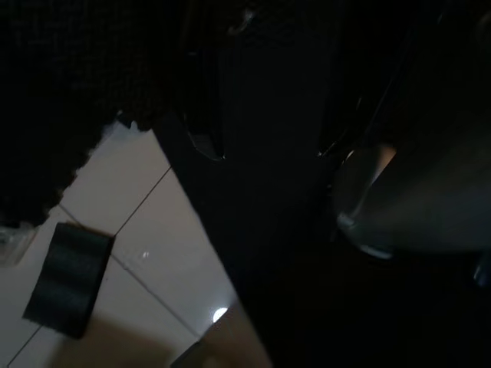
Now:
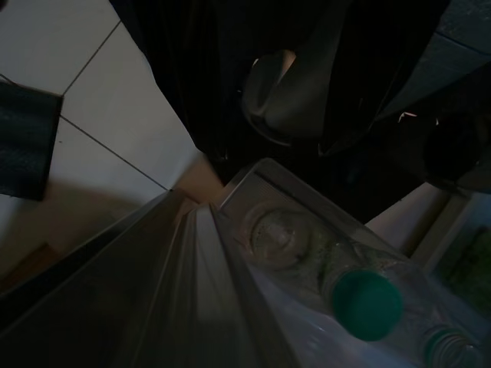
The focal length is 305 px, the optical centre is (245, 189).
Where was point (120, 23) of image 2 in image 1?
[170, 168]
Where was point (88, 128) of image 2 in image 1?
[132, 267]
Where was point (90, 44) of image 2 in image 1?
[144, 189]
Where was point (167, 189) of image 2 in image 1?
[196, 339]
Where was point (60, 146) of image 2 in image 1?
[106, 284]
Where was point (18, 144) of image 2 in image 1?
[71, 281]
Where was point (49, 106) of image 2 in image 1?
[102, 247]
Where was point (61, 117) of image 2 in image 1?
[111, 256]
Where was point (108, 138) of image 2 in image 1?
[148, 278]
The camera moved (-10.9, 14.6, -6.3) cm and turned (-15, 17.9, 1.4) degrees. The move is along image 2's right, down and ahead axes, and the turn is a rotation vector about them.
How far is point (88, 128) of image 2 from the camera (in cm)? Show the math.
Match in image 1: (132, 267)
Lens distortion: small
Without the rotation = (132, 267) rotated by (15, -17.9, -1.4) degrees = (13, 196)
Parallax in x = 13 - 88 = -75 px
Pixels from centre = 13 - 245 = -232 px
Depth = (focal length · move right - pixels from centre · move ahead) / parallax = (305 · (-10.9) - (-232) · (-6.3)) / (-75) = (-3324.5 - 1461.6) / (-75) = -4786.1 / (-75) = 63.8 cm
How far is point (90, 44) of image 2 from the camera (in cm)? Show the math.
Match in image 1: (144, 189)
Lens distortion: small
Without the rotation = (144, 189) rotated by (15, -17.9, -1.4) degrees = (13, 103)
Parallax in x = 13 - 90 = -77 px
Pixels from centre = 13 - 245 = -232 px
Depth = (focal length · move right - pixels from centre · move ahead) / parallax = (305 · (-10.9) - (-232) · (-6.3)) / (-77) = (-3324.5 - 1461.6) / (-77) = -4786.1 / (-77) = 62.2 cm
